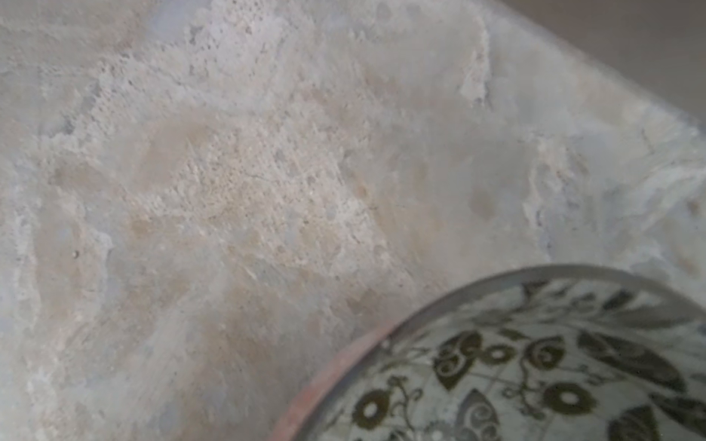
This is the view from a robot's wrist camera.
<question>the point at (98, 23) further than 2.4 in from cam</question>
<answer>yes</answer>
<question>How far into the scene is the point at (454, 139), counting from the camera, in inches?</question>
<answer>Looks like 6.3 in.</answer>
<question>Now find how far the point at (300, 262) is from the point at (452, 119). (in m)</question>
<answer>Close to 0.061 m.</answer>
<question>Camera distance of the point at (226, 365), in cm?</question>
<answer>I'd estimate 12.8 cm.</answer>
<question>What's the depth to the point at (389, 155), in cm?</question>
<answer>Approximately 15.1 cm.</answer>
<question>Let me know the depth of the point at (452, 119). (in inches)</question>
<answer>Roughly 6.3 in from the viewpoint.</answer>
